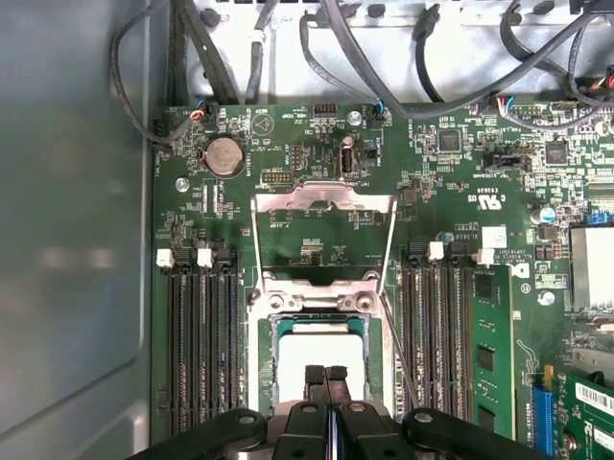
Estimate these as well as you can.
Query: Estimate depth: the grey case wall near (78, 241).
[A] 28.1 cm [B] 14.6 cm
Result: [B]
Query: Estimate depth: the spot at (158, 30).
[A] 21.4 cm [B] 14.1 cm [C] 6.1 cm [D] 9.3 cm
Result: [A]
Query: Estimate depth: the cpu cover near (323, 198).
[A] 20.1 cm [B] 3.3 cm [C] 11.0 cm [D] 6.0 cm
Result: [A]
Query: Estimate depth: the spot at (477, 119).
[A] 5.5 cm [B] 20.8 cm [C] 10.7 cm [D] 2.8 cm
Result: [B]
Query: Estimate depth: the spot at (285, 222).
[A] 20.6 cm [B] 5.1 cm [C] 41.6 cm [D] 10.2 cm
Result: [A]
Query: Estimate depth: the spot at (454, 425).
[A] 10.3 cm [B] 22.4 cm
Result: [A]
